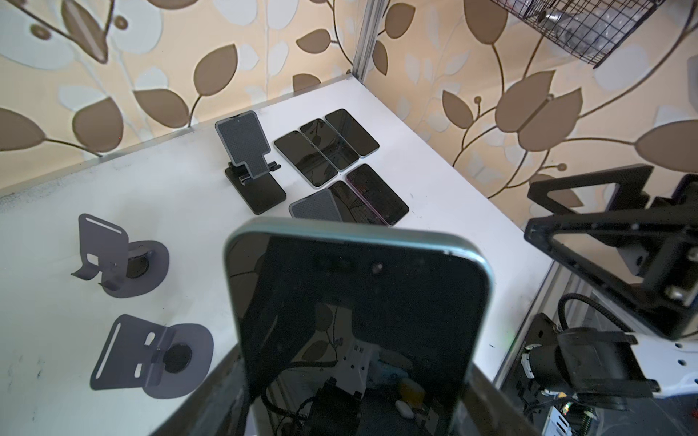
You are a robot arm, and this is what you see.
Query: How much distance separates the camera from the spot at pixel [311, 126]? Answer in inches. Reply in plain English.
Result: The spot at pixel [311, 126] has a depth from the camera of 22.9 inches.
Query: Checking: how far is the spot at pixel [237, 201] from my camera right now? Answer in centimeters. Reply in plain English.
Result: Measured from the camera, the spot at pixel [237, 201] is 45.9 centimeters away.
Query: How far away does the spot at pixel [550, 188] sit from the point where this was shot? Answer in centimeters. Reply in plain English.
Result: The spot at pixel [550, 188] has a depth from the camera of 22.6 centimeters.
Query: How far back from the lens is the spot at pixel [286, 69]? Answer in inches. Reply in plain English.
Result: The z-distance from the camera to the spot at pixel [286, 69] is 24.0 inches.
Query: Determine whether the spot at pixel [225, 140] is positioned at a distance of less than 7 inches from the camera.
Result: No.
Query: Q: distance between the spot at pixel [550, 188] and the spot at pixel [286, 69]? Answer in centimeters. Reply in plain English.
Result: From the spot at pixel [550, 188] to the spot at pixel [286, 69] it is 60.7 centimeters.
